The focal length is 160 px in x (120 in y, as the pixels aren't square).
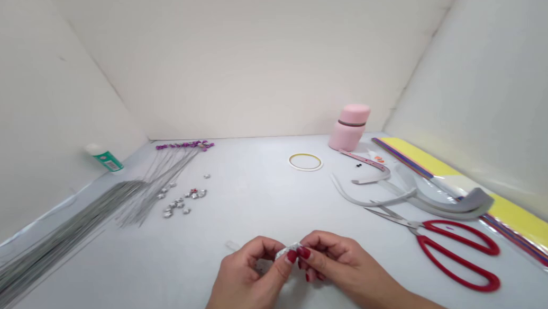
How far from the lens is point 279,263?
178mm

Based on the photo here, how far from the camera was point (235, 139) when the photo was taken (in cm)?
53.8

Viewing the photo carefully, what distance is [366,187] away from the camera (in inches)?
14.53

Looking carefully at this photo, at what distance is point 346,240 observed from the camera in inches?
7.98

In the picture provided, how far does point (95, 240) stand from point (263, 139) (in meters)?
0.463

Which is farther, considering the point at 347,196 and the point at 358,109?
the point at 358,109

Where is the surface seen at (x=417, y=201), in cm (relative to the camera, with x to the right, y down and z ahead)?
(27.9, 12.1, 34.2)

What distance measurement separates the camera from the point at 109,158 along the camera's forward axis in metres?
0.356

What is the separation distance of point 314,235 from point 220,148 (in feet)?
1.256

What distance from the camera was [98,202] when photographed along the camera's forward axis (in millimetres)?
305

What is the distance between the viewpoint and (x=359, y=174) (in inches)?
15.93

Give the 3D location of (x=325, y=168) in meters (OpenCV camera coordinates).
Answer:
(0.127, 0.046, 0.422)

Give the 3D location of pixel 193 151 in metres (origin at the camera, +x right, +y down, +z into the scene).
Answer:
(-0.240, -0.014, 0.477)

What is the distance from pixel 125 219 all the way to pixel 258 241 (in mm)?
261

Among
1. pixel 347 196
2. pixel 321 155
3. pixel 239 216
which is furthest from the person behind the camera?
pixel 321 155

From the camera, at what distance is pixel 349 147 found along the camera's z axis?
0.490m

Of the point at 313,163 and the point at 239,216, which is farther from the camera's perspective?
the point at 313,163

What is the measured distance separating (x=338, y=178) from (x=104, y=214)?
0.472 metres

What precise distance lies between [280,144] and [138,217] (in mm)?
401

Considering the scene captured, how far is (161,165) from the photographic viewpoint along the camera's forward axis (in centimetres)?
41.4

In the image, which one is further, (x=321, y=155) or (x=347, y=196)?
(x=321, y=155)

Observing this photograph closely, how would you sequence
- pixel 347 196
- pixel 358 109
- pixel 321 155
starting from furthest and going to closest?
pixel 321 155
pixel 358 109
pixel 347 196

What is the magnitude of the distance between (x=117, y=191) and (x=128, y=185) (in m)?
0.022
